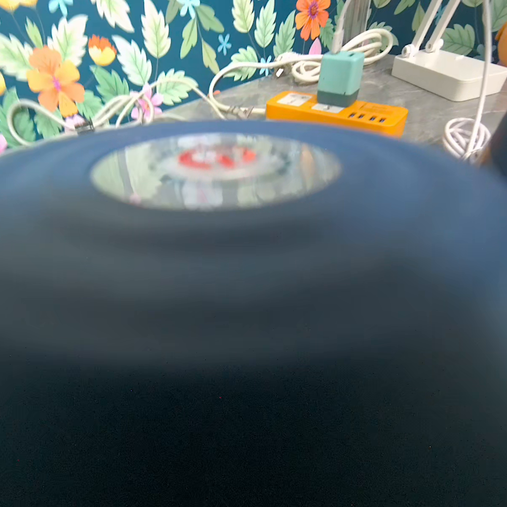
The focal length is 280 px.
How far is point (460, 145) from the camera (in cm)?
26.5
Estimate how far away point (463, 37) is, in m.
0.470
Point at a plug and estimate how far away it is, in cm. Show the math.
Location: (342, 66)
Endpoints: (319, 75), (360, 81)
Size in the image = √((360 - 319)² + (81 - 75)²) = 41 px
Actual size ≈ 4.5 cm
Depth = focal length × actual size / size in the image = 280 × 4.5 / 41 = 30.7 cm
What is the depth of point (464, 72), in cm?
37.6
